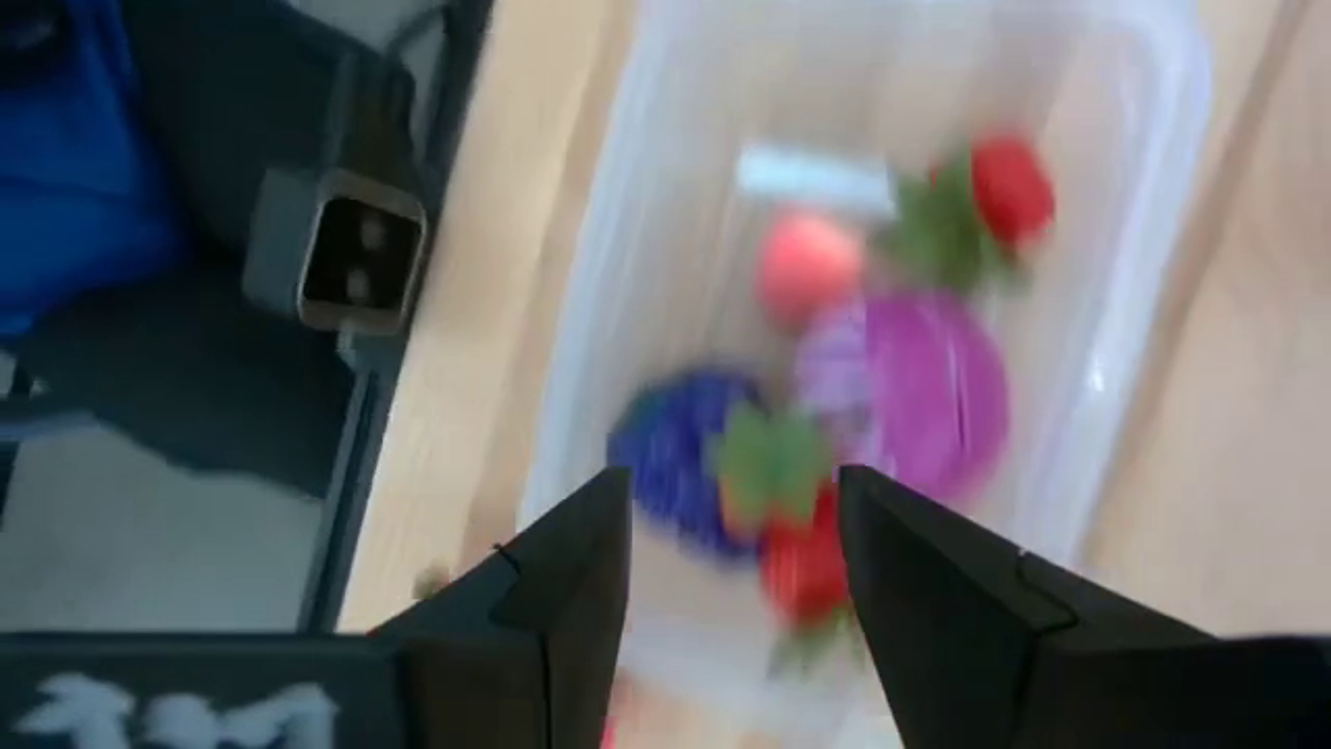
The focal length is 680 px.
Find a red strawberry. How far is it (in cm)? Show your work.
Pixel: (1009, 179)
Opposite edges: (986, 140), (1032, 233)
Size in the image = sqrt((1032 - 986)^2 + (233 - 140)^2) = 104 px
Physical size: about 2.4 cm
Distance from the camera = focal length * physical size / size in the image = 680 * 2.4 / 104 = 15.7 cm
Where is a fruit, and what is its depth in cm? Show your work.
Pixel: (812, 267)
Opposite edges: (780, 325), (832, 223)
Size in the image = sqrt((832 - 780)^2 + (325 - 223)^2) = 114 px
Physical size: about 3.3 cm
Distance from the camera = focal length * physical size / size in the image = 680 * 3.3 / 114 = 19.7 cm
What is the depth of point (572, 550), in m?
0.075
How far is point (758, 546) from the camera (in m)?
0.163
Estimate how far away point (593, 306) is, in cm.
22.4
